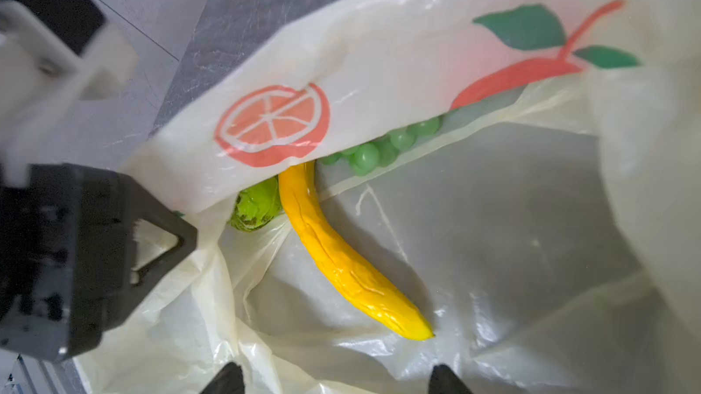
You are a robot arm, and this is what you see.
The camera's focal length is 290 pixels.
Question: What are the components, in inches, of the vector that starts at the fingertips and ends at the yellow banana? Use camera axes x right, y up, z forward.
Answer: (0.6, 0.2, 3.7)

